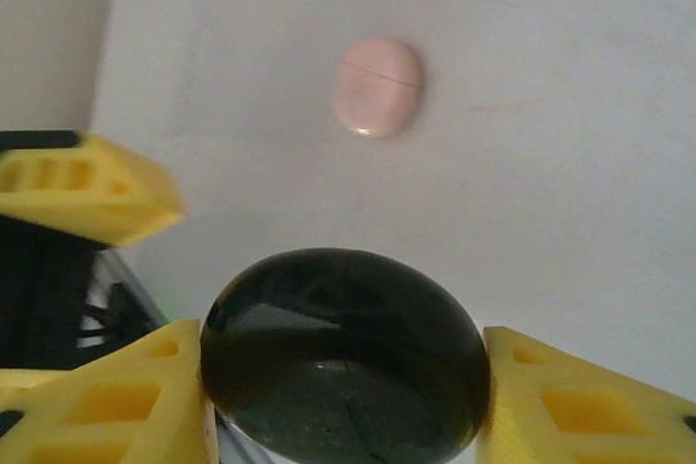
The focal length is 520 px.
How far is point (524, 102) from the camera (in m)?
0.21
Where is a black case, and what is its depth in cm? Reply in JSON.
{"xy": [344, 347], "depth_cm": 7.1}
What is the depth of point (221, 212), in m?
0.38
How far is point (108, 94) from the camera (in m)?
0.54
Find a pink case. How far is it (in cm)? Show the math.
Position in the image: (381, 86)
Edge pixels: (372, 136), (387, 37)
Apparent span = √((387 - 372)² + (136 - 37)²) = 100 px
Actual span ≈ 4.8 cm
Distance = focal length · actual span / apparent span = 520 · 4.8 / 100 = 25.0 cm
